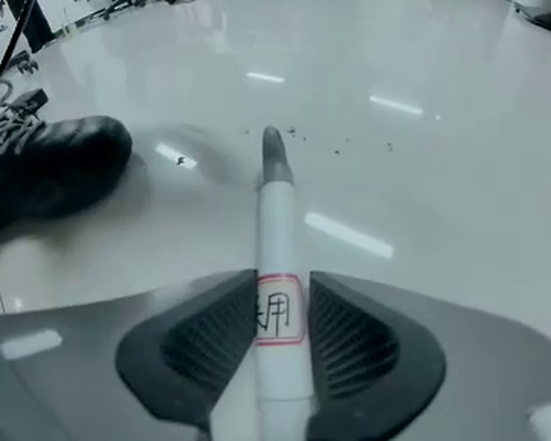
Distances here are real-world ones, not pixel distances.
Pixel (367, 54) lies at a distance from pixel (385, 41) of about 57 mm.
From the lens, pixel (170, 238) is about 128 mm away.
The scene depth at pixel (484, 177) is 114 mm.
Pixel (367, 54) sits 214 mm from the camera.
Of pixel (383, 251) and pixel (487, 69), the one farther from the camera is pixel (487, 69).
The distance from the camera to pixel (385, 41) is 228 mm.
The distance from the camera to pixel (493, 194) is 107 mm.
